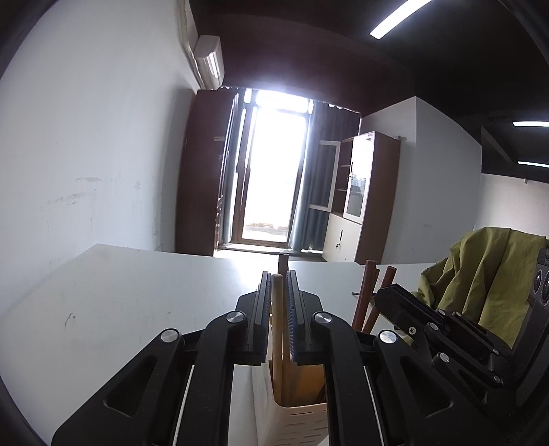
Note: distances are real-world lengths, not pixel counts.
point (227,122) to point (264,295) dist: 218 cm
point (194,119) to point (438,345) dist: 234 cm
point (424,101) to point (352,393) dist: 288 cm
